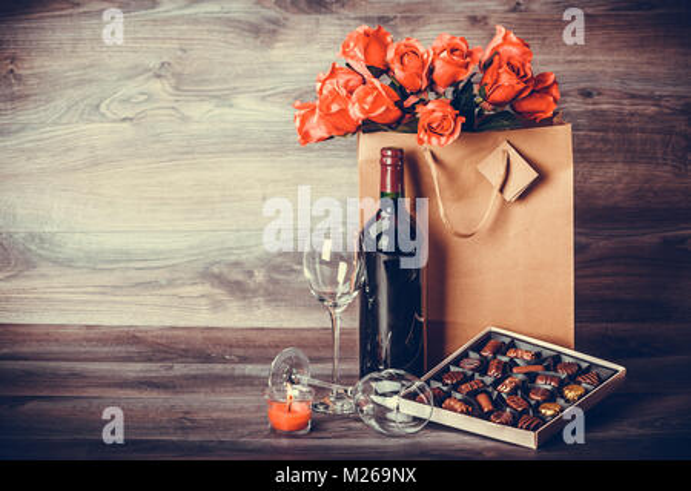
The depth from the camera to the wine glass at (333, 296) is 117 cm.
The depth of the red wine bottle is 119 cm.
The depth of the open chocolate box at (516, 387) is 110 cm.
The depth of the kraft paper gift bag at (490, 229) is 122 cm.
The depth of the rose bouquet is 120 cm.
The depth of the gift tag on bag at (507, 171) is 120 cm.
